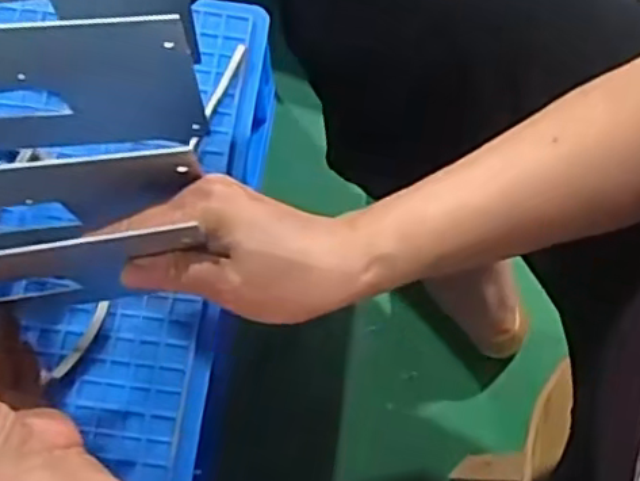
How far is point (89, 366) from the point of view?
0.64m

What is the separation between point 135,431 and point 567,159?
40.9 centimetres

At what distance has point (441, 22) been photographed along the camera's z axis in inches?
20.76

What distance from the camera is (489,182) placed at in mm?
384

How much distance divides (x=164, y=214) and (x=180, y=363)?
0.987 feet

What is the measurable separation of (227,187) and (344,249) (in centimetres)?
6.3

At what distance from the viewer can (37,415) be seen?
37.8cm

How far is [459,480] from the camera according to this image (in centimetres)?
75.4

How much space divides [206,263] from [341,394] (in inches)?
18.41

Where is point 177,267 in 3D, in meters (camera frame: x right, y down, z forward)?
(-0.069, 0.013, 0.381)

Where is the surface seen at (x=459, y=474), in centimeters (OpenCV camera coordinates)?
(13.6, 22.8, 77.0)

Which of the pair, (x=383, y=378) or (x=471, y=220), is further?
(x=383, y=378)

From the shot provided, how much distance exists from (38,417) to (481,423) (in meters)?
0.53

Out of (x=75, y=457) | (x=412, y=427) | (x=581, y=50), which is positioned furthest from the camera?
(x=412, y=427)

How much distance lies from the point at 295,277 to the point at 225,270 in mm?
33

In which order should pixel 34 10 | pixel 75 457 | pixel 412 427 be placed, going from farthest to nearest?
1. pixel 412 427
2. pixel 34 10
3. pixel 75 457

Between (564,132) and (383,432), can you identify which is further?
(383,432)

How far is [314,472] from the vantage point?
2.584 ft

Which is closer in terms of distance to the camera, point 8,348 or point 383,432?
point 8,348

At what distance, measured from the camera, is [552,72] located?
0.52 metres

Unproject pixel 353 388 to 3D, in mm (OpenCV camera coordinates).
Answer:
(35, 152, 816)

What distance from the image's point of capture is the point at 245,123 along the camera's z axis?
2.324 feet

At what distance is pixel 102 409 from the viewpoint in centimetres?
63.1
